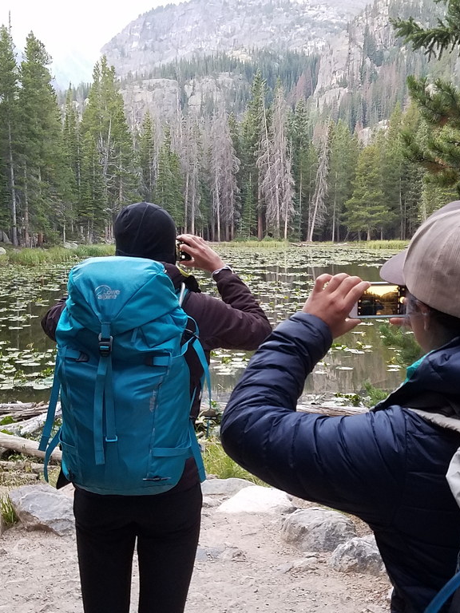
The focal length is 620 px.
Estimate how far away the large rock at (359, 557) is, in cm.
343.8
